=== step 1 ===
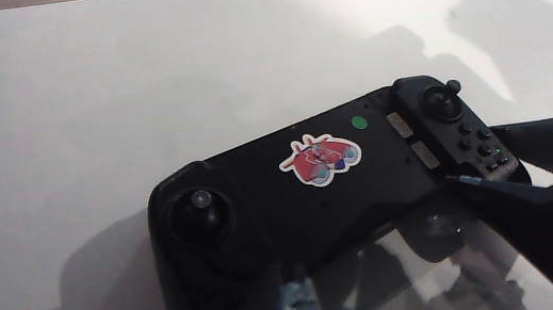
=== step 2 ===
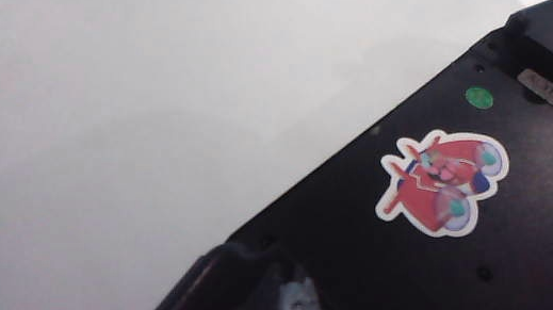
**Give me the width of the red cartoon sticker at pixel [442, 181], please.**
The red cartoon sticker at pixel [442, 181]: about 3 cm.

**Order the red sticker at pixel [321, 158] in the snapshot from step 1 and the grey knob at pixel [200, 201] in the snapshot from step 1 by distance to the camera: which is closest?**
Going with the grey knob.

